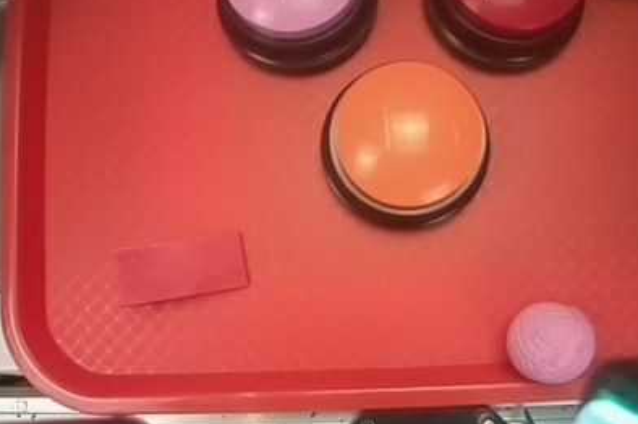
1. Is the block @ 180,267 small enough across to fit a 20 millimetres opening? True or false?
false
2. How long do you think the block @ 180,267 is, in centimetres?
about 7.2 centimetres
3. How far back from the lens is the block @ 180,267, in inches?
about 11.5 inches
